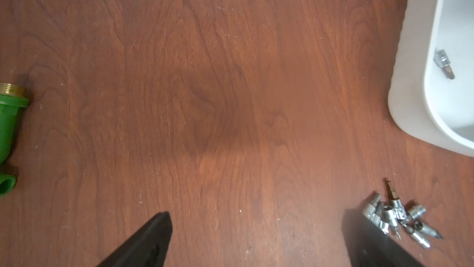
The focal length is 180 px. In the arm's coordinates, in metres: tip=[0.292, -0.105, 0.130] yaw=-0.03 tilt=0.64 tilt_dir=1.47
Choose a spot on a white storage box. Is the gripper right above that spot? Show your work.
White storage box: at (466, 5)
Where the gripper would land: (254, 176)
Gap right in the image ≈ 0.300 m
Gap up in the image ≈ 0.216 m
Image right, in the arm's axes = (cos(yaw), sin(yaw)) = (cos(-0.03), sin(-0.03)) = (1.000, -0.030)
Image up, in the arm's axes = (-sin(yaw), cos(yaw)) = (0.030, 1.000)
Move = gap right × image right + gap up × image up = 0.300 × (1.000, -0.030) + 0.216 × (0.030, 1.000) = (0.306, 0.207) m
Target = tip + move = (0.292, -0.105) + (0.306, 0.207) = (0.598, 0.102) m
Length of the move = √(0.306² + 0.207²) = 0.369 m
Lined up (within 0.02 m)? 0.369 ≥ 0.02, so no
